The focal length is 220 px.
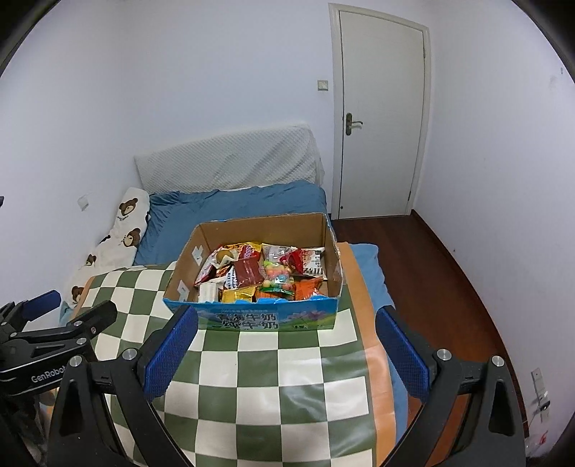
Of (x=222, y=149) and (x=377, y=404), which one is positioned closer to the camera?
(x=377, y=404)

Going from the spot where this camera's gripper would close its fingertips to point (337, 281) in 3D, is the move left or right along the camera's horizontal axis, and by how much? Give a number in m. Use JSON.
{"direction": "right", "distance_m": 0.105}

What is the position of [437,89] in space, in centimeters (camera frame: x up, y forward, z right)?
(140.9, 131.5, 142.3)

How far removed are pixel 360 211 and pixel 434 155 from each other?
3.295 ft

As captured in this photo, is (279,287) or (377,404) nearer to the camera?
(377,404)

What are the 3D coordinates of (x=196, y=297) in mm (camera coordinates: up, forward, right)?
(-136, 506, -212)

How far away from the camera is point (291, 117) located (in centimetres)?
160.9

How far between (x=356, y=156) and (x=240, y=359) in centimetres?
194.9

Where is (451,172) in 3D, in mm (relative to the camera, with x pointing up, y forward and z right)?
(620, 1496, 1493)

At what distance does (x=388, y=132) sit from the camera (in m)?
1.72

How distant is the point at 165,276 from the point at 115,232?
3.491 ft

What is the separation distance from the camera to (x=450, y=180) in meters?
1.52

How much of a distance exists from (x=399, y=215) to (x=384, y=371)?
2300 millimetres

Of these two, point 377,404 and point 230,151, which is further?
point 230,151

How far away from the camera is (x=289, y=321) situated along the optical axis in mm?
402

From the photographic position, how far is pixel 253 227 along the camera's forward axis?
573 mm

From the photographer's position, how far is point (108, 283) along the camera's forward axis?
1.714 ft

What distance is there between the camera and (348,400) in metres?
0.30

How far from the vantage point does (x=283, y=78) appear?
1.39m

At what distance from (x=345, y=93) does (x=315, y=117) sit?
344 mm

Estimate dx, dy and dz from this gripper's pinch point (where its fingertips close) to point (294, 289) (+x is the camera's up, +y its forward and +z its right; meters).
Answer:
(-0.063, 0.336, 0.022)

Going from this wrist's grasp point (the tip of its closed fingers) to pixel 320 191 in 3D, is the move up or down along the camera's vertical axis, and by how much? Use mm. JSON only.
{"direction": "up", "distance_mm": 428}

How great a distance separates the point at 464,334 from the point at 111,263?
2.37 m

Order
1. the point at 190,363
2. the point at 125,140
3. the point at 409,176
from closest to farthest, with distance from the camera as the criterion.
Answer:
1. the point at 190,363
2. the point at 125,140
3. the point at 409,176

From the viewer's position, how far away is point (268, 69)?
1.33m

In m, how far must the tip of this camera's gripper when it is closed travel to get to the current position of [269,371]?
0.31

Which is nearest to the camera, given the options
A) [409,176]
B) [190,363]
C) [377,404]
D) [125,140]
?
[377,404]
